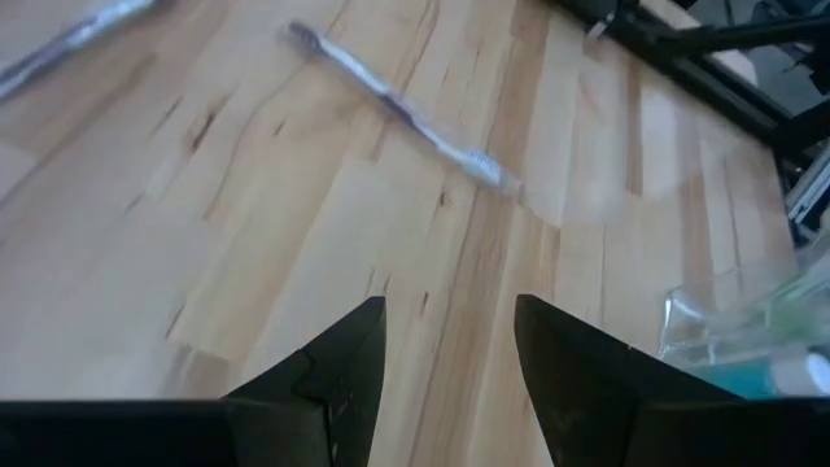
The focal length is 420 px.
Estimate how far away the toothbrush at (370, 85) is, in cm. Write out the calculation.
True size ≈ 20.8 cm
Edges: (289, 26), (517, 193)
Size in the image = √((517 − 289)² + (193 − 26)²) = 283 px
Depth = focal length × true size ÷ size in the image = 420 × 20.8 ÷ 283 = 30.9 cm
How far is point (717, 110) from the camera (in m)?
0.53
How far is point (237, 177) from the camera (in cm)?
24.3
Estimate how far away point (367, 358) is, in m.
0.08
